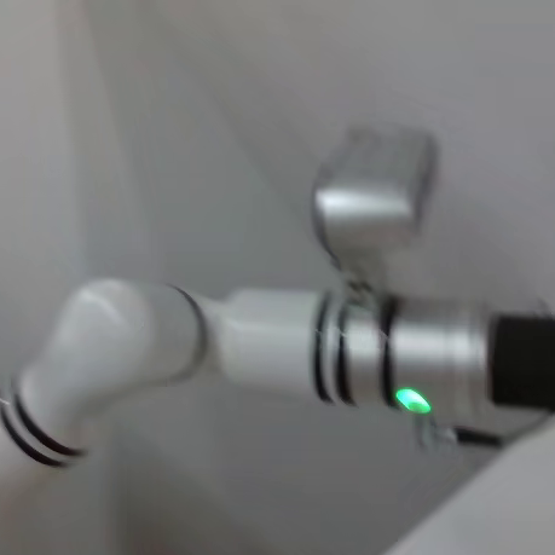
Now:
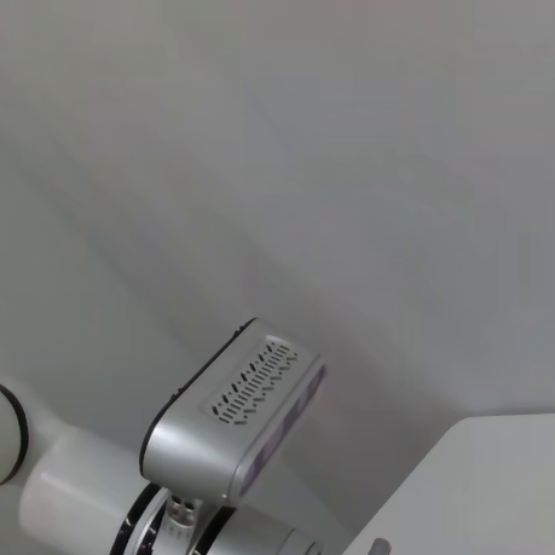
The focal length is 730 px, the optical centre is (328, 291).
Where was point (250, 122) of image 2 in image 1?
[447, 27]
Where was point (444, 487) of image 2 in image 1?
out of view
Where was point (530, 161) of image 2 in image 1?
out of view
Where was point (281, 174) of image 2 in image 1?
[471, 87]
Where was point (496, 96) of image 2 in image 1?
out of view
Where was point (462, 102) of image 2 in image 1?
out of view
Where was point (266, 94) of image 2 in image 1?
out of view
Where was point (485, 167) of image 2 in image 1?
out of view
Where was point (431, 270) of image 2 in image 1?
out of view
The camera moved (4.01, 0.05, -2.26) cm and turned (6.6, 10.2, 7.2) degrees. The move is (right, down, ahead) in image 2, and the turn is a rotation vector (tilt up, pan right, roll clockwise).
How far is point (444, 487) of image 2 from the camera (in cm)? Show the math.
In image 1: out of view, so can't triangulate
Depth by eye ≈ 82.3 cm
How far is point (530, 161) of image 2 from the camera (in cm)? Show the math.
In image 1: out of view, so can't triangulate
Depth by eye ≈ 55.9 cm
